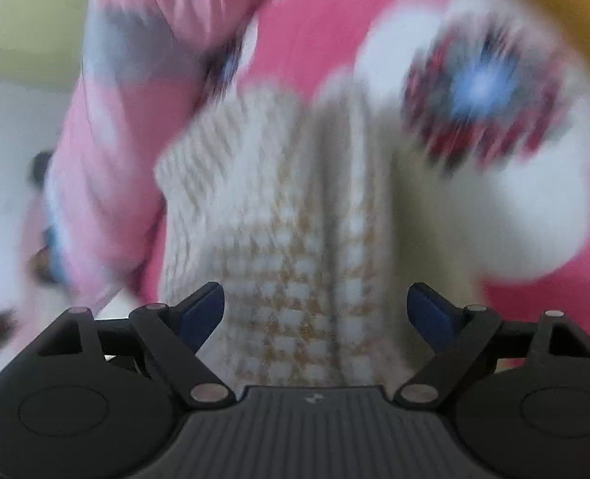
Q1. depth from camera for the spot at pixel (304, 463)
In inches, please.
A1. 1.7 inches

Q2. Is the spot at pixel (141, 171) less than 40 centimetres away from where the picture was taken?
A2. no

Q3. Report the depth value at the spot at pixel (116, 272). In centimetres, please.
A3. 103.1 centimetres

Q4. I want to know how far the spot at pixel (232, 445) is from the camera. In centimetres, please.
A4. 4.7 centimetres

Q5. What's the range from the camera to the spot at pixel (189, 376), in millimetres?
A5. 67 millimetres

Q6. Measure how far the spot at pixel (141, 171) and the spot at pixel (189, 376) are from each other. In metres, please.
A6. 0.776 metres

